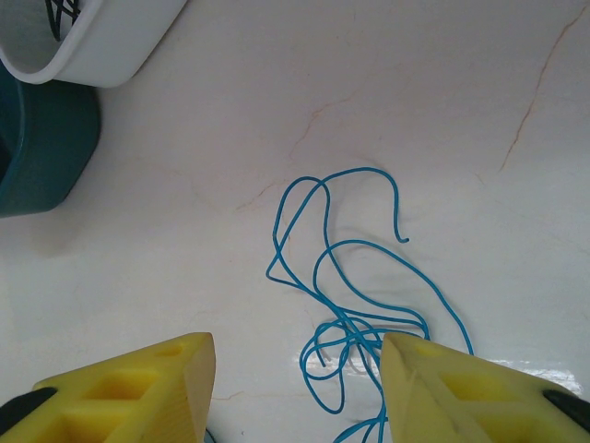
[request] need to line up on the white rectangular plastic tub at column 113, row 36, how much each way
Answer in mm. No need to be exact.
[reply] left 117 millimeters and up 75 millimeters
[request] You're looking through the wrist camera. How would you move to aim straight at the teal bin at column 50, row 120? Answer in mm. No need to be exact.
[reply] left 183 millimeters and up 20 millimeters
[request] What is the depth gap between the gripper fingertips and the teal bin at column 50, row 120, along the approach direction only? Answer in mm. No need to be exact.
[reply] about 199 millimeters
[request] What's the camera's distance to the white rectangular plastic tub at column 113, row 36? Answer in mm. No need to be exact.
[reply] about 227 millimeters
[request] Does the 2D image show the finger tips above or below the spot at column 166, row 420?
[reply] above
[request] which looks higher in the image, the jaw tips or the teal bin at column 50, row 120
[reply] the teal bin at column 50, row 120
